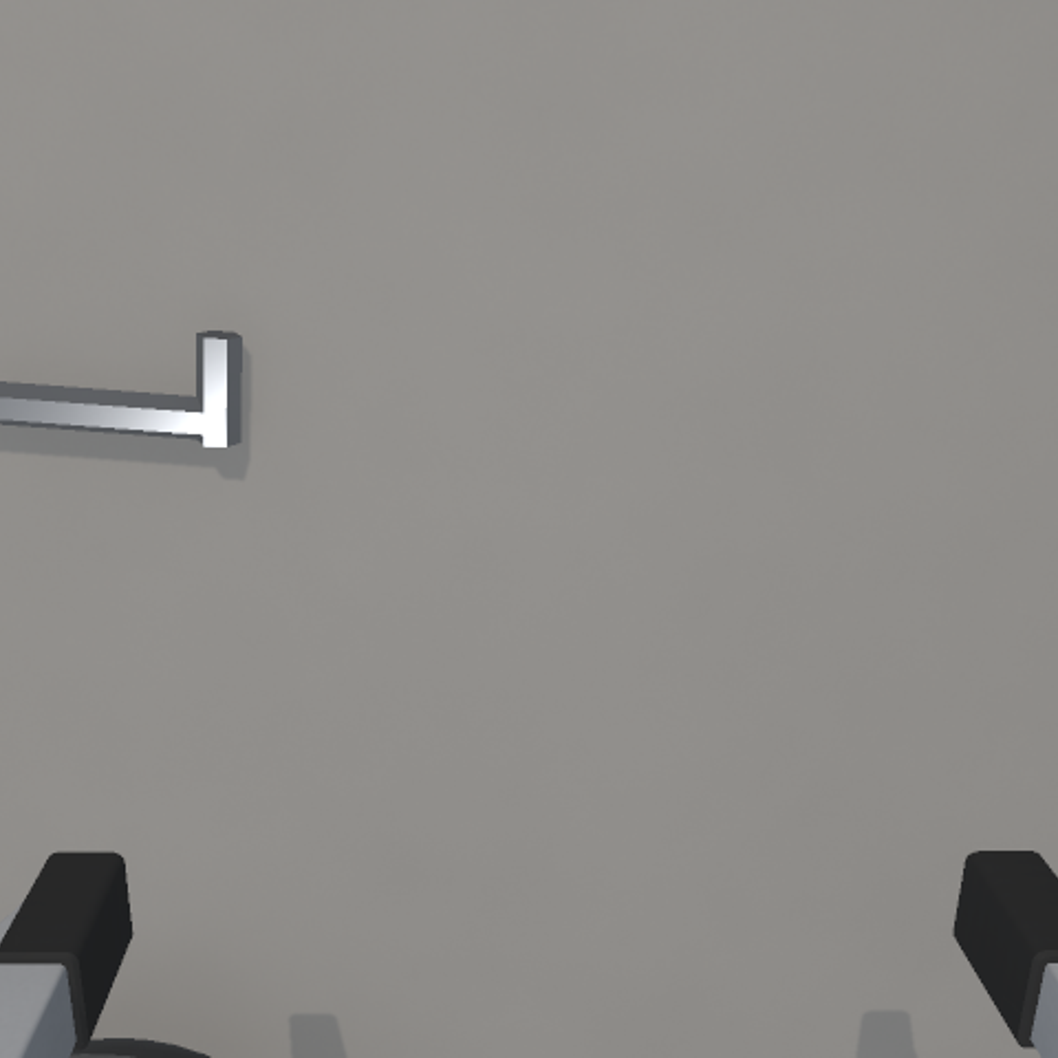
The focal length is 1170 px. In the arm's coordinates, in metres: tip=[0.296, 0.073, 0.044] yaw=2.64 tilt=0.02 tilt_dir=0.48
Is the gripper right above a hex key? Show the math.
Hex key: at (126, 408)
Where the gripper would land: (523, 648)
Gap right in the image ≈ -0.066 m
Gap up in the image ≈ 0.045 m
Image right, in the arm's axes = (cos(yaw), sin(yaw)) = (cos(2.64), sin(2.64)) = (-0.877, 0.481)
Image up, in the arm's axes = (-sin(yaw), cos(yaw)) = (-0.481, -0.877)
Move = gap right × image right + gap up × image up = -0.066 × (-0.877, 0.481) + 0.045 × (-0.481, -0.877) = (0.036, -0.071) m
New position = tip + move = (0.296, 0.073) + (0.036, -0.071) = (0.332, 0.002) m
Distance to move = √(0.036² + (-0.071)²) = 0.080 m
Lined up (within 0.02 m)? 0.080 ≥ 0.02, so no
